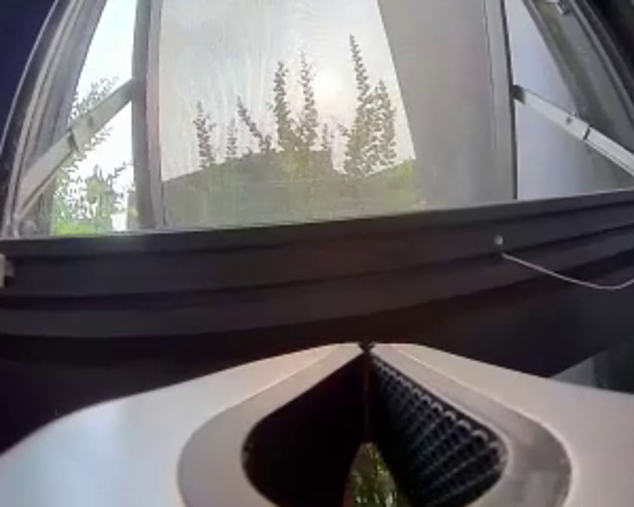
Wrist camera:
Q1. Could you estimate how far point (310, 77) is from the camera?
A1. 49.6 cm

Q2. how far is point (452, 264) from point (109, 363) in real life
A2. 20.8 cm

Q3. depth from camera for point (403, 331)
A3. 18.5 cm

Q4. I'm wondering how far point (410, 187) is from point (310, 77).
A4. 27.1 cm

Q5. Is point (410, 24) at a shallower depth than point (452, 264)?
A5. no

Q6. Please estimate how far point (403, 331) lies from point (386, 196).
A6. 42.0 cm

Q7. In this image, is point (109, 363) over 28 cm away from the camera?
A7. no

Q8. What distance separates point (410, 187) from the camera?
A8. 57.3 cm

